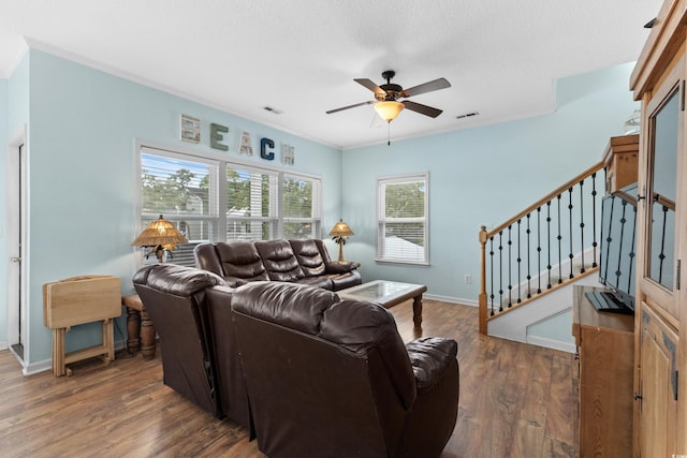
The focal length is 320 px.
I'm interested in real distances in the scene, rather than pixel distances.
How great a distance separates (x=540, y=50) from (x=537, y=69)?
1.32 feet

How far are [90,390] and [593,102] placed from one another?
19.7 feet

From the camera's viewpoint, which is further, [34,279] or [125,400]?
[34,279]

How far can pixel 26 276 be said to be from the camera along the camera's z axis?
2.78 m

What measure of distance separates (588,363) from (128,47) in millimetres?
3972

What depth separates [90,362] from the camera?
116 inches

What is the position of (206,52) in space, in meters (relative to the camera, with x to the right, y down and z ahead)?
(-1.23, -1.59, 2.87)

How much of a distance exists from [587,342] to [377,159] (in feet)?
15.8

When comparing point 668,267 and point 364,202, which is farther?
point 364,202

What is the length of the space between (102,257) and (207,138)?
182 centimetres

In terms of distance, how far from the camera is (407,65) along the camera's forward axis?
3.05m

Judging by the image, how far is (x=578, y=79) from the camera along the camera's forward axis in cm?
412

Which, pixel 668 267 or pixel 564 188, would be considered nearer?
pixel 668 267

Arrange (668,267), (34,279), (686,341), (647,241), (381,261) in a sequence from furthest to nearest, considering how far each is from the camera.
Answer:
(381,261)
(34,279)
(647,241)
(668,267)
(686,341)

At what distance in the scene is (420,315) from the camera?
149 inches

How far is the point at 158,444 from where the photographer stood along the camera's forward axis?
71.2 inches

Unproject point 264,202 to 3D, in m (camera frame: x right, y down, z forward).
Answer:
(-1.21, -0.41, 4.93)

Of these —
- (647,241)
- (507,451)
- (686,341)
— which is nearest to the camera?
(686,341)

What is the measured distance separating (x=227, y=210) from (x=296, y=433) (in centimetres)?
343

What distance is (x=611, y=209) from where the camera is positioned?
195 cm

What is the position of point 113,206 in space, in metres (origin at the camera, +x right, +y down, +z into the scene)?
(-2.31, -0.23, 3.21)

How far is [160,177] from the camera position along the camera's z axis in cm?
364

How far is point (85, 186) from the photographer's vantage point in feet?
9.89
